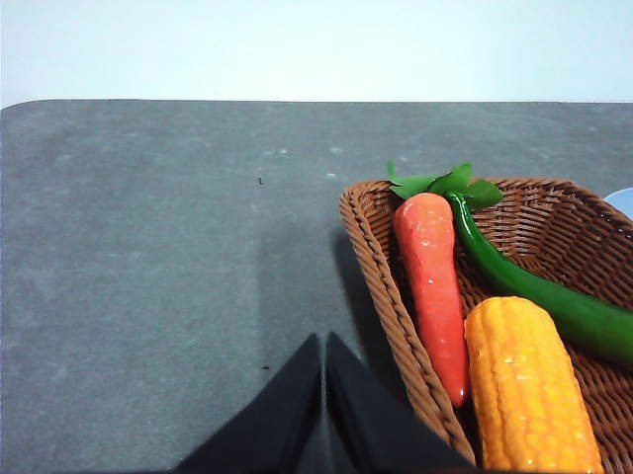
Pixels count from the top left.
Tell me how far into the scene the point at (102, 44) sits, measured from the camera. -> 63.4 cm
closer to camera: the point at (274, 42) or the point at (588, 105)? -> the point at (274, 42)
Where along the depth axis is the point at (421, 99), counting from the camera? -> 75.4 cm
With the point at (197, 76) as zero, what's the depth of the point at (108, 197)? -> -24.8 cm
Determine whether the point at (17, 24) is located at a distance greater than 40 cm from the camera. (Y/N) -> Y
